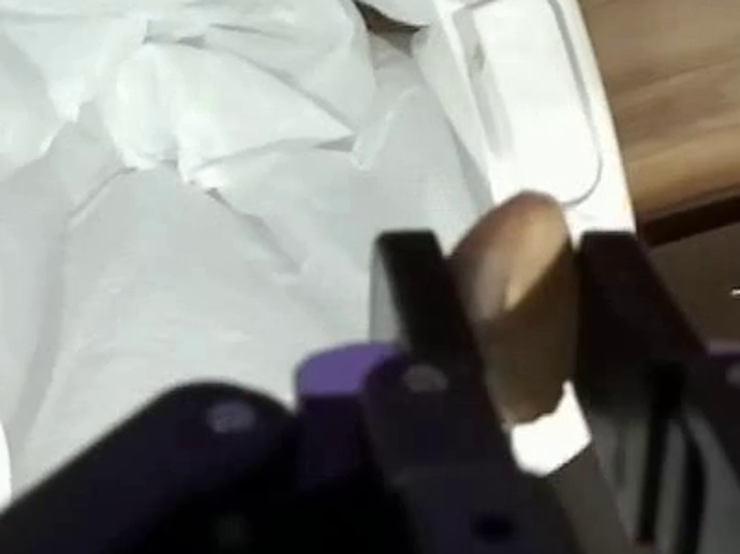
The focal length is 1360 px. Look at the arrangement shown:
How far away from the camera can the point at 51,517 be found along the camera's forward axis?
0.106 metres

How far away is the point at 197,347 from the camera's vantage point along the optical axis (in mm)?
681

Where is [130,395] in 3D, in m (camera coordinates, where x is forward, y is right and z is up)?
(0.651, -0.115, -0.057)

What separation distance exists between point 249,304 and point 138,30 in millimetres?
199

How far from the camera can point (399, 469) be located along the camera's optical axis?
11.0cm

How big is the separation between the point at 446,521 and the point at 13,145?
2.202 ft

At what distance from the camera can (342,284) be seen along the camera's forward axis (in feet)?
2.564

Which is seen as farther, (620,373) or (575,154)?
(575,154)

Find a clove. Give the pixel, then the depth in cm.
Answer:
(525,317), 16.3 cm

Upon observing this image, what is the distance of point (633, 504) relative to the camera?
0.148 metres

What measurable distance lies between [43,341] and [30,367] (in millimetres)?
29

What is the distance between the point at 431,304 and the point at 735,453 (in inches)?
1.56

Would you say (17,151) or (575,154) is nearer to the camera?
(575,154)

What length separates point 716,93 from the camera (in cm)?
111.1

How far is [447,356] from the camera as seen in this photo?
0.136 meters

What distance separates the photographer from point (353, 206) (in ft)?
2.666

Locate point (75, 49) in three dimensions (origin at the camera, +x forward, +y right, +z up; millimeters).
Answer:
(789, -175, 135)
